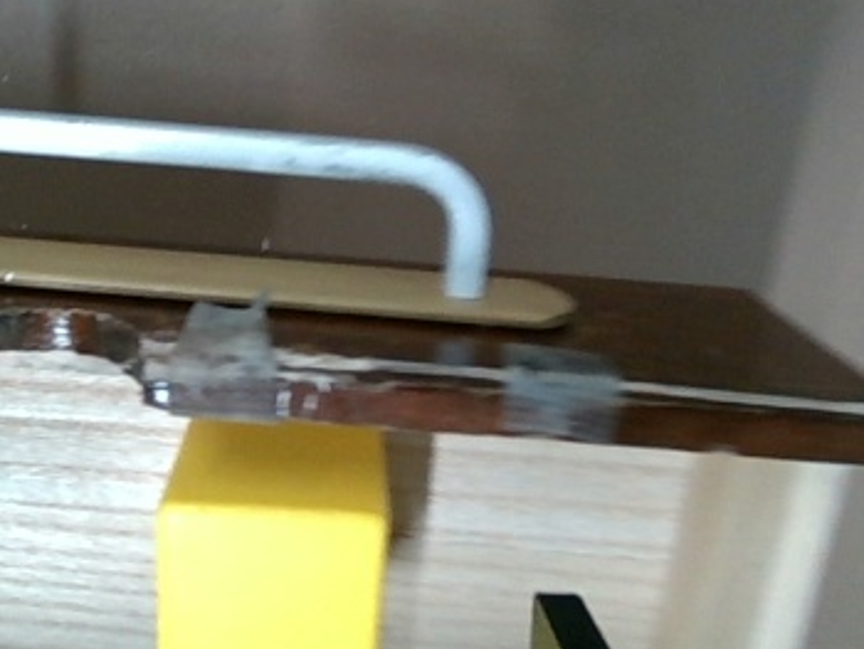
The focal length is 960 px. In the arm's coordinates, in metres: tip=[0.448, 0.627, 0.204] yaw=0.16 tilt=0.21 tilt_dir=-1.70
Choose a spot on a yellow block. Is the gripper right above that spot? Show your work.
Yellow block: pixel (275, 509)
Spot straight below the gripper: (321, 252)
Gap right in the image ≈ -0.001 m
Gap up in the image ≈ -0.008 m
Image right, in the arm's axes = (cos(yaw), sin(yaw)) = (cos(0.16), sin(0.16)) = (0.987, 0.159)
Image up, in the arm's axes = (-sin(yaw), cos(yaw)) = (-0.159, 0.987)
Move = gap right × image right + gap up × image up = -0.001 × (0.987, 0.159) + (-0.008) × (-0.159, 0.987) = (0.000, -0.008) m
Goal = tip + move = (0.448, 0.627) + (0.000, -0.008) = (0.448, 0.619) m
Length of the move = √(0.000² + (-0.008)²) = 0.008 m
Lined up (within 0.02 m)? 0.008 < 0.02, so yes
